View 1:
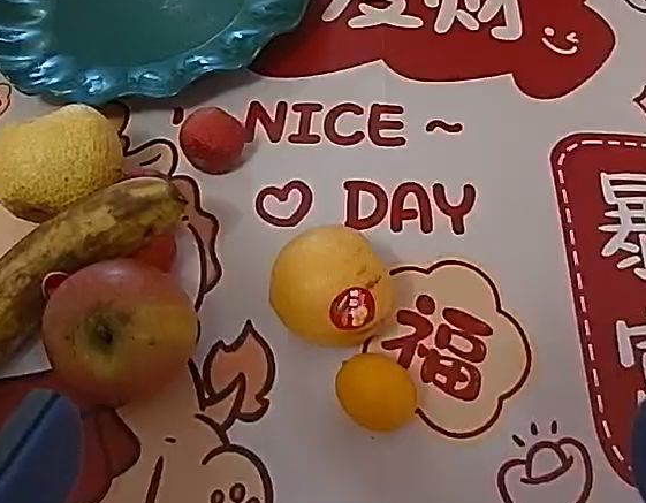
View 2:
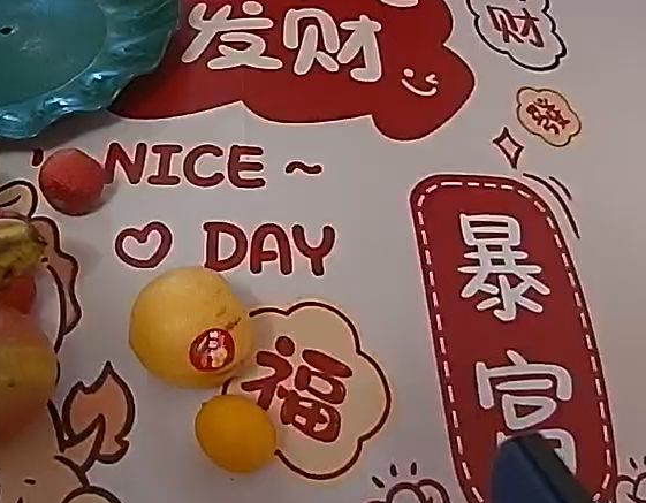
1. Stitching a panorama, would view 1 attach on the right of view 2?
No.
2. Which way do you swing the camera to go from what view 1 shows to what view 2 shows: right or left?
Right.
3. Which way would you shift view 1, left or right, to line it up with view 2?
Left.
